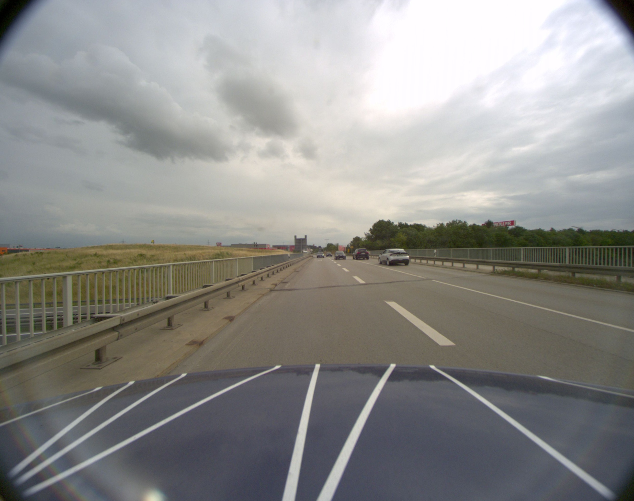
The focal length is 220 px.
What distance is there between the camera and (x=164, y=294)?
5.38 meters

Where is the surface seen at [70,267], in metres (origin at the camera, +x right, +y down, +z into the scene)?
(-58.60, 3.57, 52.74)

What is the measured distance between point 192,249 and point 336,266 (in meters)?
70.2

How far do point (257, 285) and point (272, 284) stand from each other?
0.69 m

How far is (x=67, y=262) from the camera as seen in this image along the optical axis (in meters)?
56.4

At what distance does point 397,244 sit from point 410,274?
5250cm

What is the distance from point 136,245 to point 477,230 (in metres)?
114

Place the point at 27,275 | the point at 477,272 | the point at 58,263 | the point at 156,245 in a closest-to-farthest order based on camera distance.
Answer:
the point at 477,272
the point at 27,275
the point at 58,263
the point at 156,245

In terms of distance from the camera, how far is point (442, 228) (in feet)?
226

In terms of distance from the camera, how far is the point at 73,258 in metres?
59.3

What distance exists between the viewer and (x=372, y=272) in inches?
581

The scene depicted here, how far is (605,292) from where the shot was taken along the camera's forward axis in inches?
283

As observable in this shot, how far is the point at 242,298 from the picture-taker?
7.47 m

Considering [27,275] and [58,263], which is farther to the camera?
[58,263]

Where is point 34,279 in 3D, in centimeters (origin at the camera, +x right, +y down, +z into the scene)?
(-5844, 553, 4588)

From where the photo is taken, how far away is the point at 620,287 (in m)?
7.09

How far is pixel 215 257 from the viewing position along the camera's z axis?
62878 mm

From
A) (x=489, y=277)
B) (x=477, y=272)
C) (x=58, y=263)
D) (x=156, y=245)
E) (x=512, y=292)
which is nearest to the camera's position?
(x=512, y=292)

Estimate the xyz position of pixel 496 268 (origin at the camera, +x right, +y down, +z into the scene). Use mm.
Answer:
(10191, 902, 12756)

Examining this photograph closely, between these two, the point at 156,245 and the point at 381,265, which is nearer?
the point at 381,265

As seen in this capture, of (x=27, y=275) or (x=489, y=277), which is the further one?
(x=27, y=275)

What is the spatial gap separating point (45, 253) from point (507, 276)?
331ft

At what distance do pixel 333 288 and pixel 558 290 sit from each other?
804 centimetres
